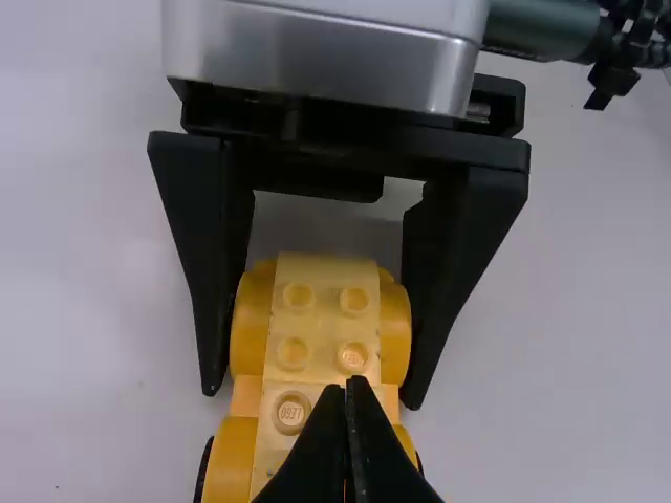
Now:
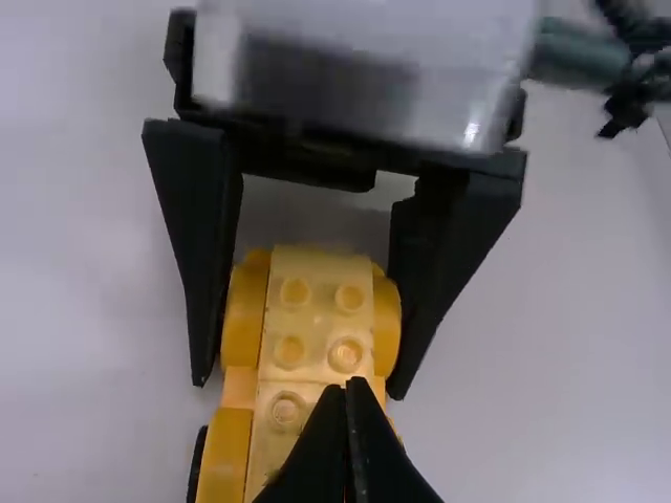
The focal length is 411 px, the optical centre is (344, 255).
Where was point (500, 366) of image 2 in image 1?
[527, 378]
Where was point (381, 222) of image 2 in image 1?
[393, 232]
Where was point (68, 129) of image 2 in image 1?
[86, 147]
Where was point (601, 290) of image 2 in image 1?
[640, 297]
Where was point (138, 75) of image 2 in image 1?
[155, 97]
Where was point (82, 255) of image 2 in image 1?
[91, 264]
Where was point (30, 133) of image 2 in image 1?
[51, 152]
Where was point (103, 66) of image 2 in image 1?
[122, 90]
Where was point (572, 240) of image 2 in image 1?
[604, 244]
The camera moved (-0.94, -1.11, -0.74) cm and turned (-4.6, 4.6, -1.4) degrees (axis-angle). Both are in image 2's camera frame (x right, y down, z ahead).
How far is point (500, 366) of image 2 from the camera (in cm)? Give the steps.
In image 1: (527, 378)
Lens distortion: small
With the camera's turn undone = (527, 378) rotated by (4.6, -4.6, 1.4) degrees = (483, 343)
Parallax in y = 343 - 366 = -23 px
Pixels from centre = 343 - 255 = 88 px
Depth = (focal length * move down - pixels from centre * move ahead) / parallax = (411 * (-1.11) - 88 * (-0.74)) / (-23) = (-456.21 - (-65.12)) / (-23) = -391.09 / (-23) = 17.0 cm
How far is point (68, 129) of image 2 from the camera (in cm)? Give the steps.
In image 1: (86, 147)
Lens distortion: small
With the camera's turn undone = (86, 147) rotated by (4.6, -4.6, 1.4) degrees = (33, 96)
Parallax in x = 33 - 68 = -35 px
Pixels from centre = 33 - 344 = -311 px
Depth = (focal length * move right - pixels from centre * move ahead) / parallax = (411 * (-0.94) - (-311) * (-0.74)) / (-35) = (-386.34 - 230.14) / (-35) = -616.48 / (-35) = 17.6 cm
